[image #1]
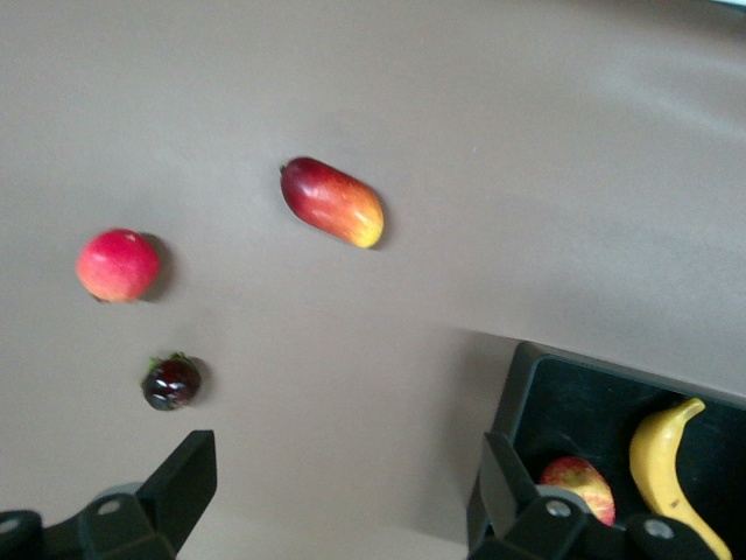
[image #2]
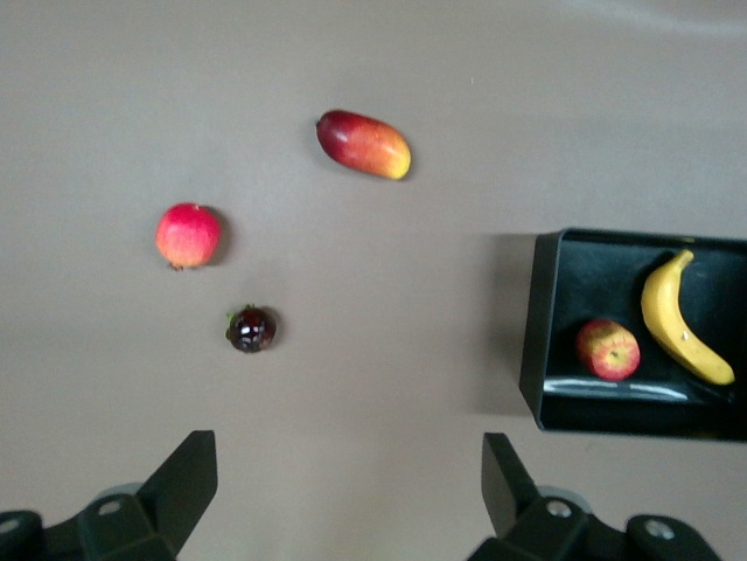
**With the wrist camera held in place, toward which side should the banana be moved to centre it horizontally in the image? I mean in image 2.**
left

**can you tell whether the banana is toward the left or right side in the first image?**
right

